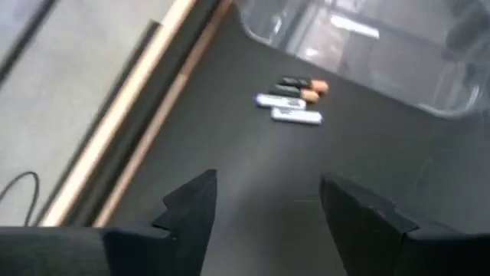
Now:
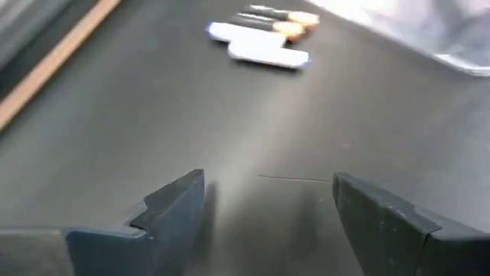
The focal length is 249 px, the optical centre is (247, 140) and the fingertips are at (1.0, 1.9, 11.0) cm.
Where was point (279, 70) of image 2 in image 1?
[304, 125]
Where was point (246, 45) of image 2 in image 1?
[281, 108]
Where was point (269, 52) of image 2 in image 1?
[296, 112]
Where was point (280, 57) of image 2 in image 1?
[303, 115]
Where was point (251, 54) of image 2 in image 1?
[285, 115]
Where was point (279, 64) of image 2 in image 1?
[304, 122]
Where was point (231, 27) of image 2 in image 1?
[272, 96]
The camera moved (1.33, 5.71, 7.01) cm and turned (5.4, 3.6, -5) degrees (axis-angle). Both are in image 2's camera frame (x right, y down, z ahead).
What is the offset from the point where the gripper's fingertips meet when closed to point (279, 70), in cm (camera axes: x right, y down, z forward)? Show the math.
In image 1: (304, 125)
Lens distortion: small
With the camera's turn undone = (304, 125) rotated by (-5.4, -3.6, 5) degrees = (288, 153)
Disparity in y = 153 - 70 = 83 px
Pixels from centre = 153 - 140 = 13 px
Depth = (focal length * move down - pixels from centre * move ahead) / disparity = (249 * 5.71 - 13 * 7.01) / 83 = (1421.79 - 91.13) / 83 = 1330.66 / 83 = 16.0 cm
Right of the camera = (x - centre x) * depth / focal length = (279 - 247) * 16.0 / 249 = 2.1 cm
Down from the camera = (y - centre y) * depth / focal length = (70 - 140) * 16.0 / 249 = -4.5 cm
From the fingertips = (right, down, depth) - fingertips = (2.1, -4.5, 16.0) - (1.0, 1.9, 11.0) = (1.1, -6.4, 5.0) cm
Between the fingers? no
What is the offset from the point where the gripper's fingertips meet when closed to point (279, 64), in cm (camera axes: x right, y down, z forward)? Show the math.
In image 1: (304, 122)
Lens distortion: small
With the camera's turn undone = (304, 122) rotated by (-5.4, -3.6, 5) degrees = (288, 150)
Disparity in y = 150 - 64 = 86 px
Pixels from centre = 150 - 140 = 10 px
Depth = (focal length * move down - pixels from centre * move ahead) / disparity = (249 * 5.71 - 10 * 7.01) / 86 = (1421.79 - 70.1) / 86 = 1351.69 / 86 = 15.7 cm
Right of the camera = (x - centre x) * depth / focal length = (279 - 247) * 15.7 / 249 = 2.0 cm
Down from the camera = (y - centre y) * depth / focal length = (64 - 140) * 15.7 / 249 = -4.8 cm
From the fingertips = (right, down, depth) - fingertips = (2.0, -4.8, 15.7) - (1.0, 1.9, 11.0) = (1.0, -6.7, 4.7) cm
Between the fingers? no
